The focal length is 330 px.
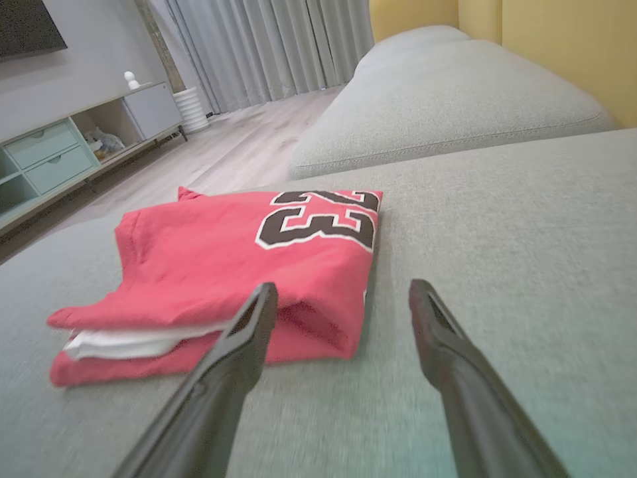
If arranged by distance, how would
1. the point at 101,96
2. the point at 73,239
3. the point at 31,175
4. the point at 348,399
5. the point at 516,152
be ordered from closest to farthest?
1. the point at 348,399
2. the point at 516,152
3. the point at 73,239
4. the point at 31,175
5. the point at 101,96

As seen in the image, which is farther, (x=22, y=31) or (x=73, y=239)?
(x=22, y=31)

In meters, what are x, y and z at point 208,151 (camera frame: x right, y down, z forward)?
(-0.774, -0.614, 2.424)

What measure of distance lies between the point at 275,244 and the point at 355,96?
28.22 inches

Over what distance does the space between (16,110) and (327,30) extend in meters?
2.487

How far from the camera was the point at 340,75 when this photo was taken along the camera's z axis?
3.341 metres

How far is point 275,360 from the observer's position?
165 mm

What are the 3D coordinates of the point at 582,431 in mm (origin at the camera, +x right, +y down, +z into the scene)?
(97, 70, 106)

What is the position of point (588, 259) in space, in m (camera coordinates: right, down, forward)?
(0.148, 0.011, 0.167)

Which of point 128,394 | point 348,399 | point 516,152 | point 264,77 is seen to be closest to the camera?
point 348,399

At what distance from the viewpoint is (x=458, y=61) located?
0.853 meters

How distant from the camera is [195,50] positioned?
353.9 centimetres

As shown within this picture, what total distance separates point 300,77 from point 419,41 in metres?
2.034

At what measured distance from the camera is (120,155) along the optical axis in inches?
90.13

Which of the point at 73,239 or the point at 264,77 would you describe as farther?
the point at 264,77

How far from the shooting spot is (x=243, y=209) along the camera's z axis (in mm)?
241

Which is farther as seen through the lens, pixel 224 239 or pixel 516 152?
pixel 516 152

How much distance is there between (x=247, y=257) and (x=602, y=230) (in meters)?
0.212

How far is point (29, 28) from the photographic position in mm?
2112

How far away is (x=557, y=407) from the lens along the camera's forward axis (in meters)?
0.114

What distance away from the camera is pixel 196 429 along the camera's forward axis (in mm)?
58

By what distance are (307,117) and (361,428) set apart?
2.544 metres
